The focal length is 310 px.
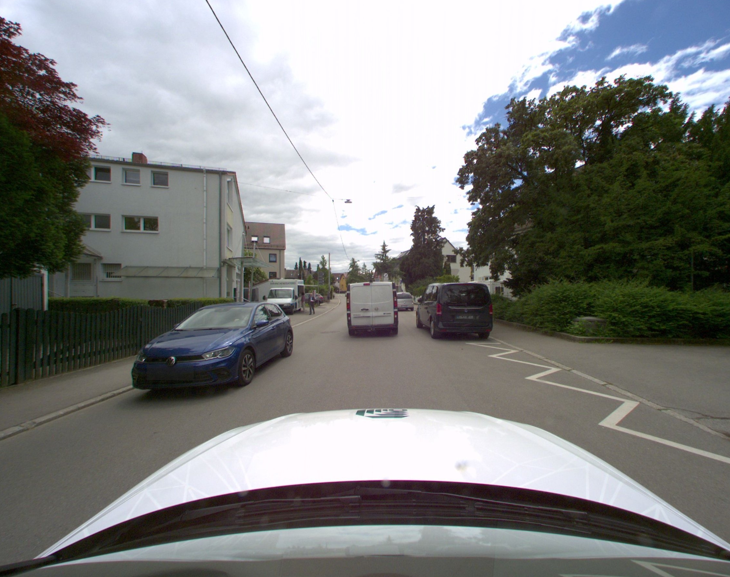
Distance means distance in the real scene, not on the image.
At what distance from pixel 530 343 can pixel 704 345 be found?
4.35 meters

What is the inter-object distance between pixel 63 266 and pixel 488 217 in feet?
47.5

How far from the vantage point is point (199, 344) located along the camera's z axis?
18.4 ft

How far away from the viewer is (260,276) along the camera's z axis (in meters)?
40.2

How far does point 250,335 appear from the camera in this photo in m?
6.01

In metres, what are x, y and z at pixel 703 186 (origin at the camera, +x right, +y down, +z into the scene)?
(10.86, -3.21, 9.62)

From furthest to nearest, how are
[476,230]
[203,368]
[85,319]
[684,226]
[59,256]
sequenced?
[476,230] > [684,226] > [85,319] > [59,256] > [203,368]

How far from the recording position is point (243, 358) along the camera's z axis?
569cm

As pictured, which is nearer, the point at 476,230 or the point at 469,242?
the point at 476,230

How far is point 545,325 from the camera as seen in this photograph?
10.7 m

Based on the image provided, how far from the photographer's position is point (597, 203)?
10.4 m

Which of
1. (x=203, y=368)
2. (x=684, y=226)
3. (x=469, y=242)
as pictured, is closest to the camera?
(x=203, y=368)

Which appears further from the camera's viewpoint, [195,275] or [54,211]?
[195,275]

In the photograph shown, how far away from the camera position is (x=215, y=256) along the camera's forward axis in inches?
760

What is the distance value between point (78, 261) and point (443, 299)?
29.7 feet

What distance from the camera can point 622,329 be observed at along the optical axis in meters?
8.65

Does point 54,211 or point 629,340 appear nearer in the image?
point 54,211

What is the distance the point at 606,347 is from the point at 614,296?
2093 mm

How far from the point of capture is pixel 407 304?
2645cm

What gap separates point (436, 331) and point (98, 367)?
8.71 metres

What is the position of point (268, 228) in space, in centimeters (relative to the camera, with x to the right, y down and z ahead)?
(-1554, -965, 5201)

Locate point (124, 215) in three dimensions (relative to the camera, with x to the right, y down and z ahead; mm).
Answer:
(-13479, -4054, 18294)

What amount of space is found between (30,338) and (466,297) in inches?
464
